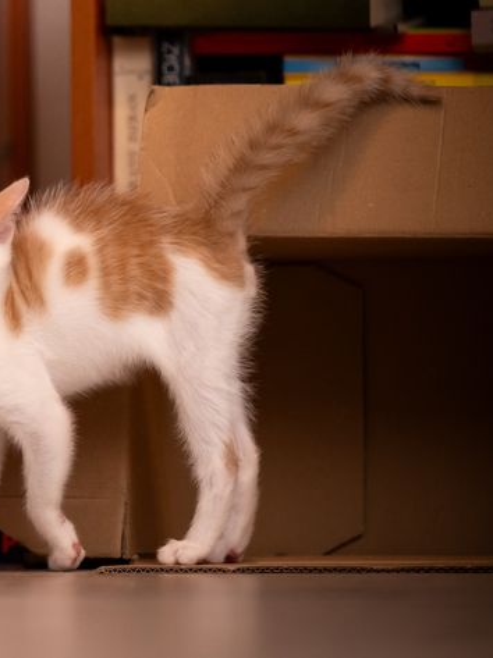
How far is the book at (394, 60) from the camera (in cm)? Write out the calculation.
Opposite edges: (282, 63), (465, 63)
Real size ≈ 9.7 cm
Size in the image = 465 - 282 = 183 px
Focal length ≈ 3540 px
Depth = focal length × real size / size in the image = 3540 × 9.7 / 183 = 187.6 cm
